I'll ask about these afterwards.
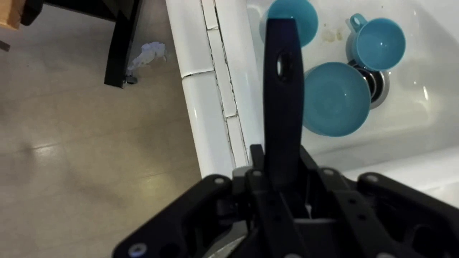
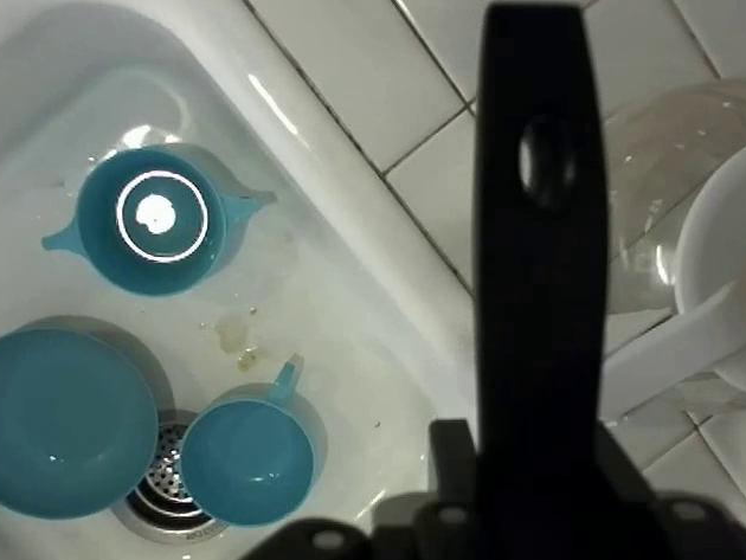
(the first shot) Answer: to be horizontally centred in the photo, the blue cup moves left.
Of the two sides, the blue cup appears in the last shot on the left.
